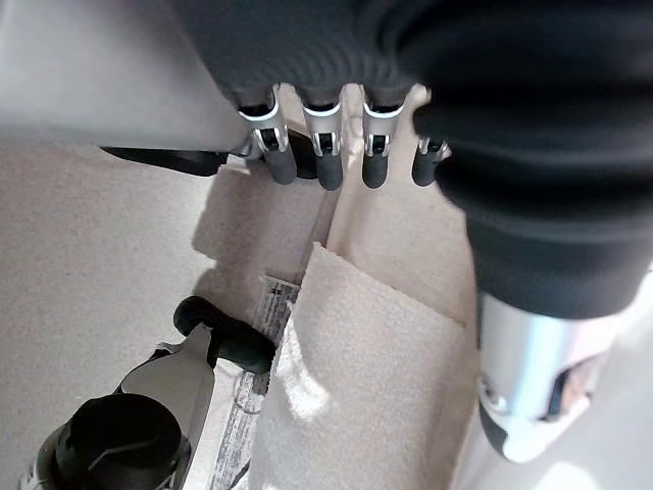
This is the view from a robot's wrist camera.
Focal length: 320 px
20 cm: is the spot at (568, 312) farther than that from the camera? no
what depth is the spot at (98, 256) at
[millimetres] 750
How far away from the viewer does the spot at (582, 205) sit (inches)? 2.3
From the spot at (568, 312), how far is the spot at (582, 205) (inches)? 1.5
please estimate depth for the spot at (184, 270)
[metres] 0.723
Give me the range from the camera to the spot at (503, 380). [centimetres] 11.2
